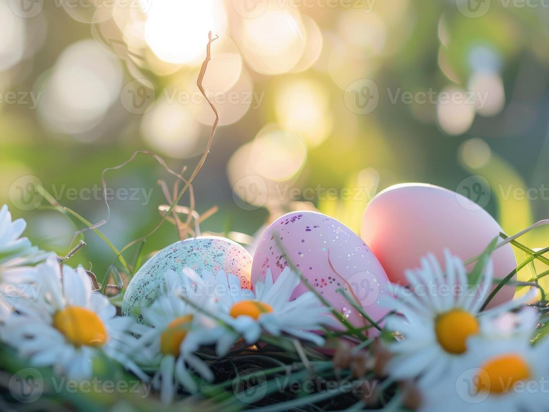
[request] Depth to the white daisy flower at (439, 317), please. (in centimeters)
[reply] Approximately 16.9 cm.
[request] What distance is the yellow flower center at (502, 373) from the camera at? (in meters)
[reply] Roughly 0.154 m from the viewpoint.
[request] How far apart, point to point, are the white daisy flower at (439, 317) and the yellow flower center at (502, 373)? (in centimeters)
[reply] Around 2.3 cm, point to point.
